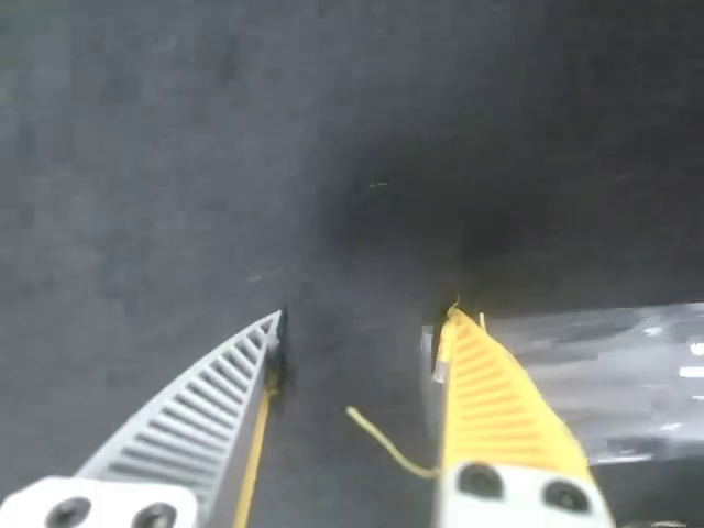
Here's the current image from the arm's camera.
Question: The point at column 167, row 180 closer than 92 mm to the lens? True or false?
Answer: False

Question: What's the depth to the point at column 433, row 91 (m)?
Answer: 0.128 m

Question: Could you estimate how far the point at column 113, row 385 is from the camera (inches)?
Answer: 6.3 in

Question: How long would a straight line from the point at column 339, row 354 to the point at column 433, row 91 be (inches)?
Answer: 3.3 in

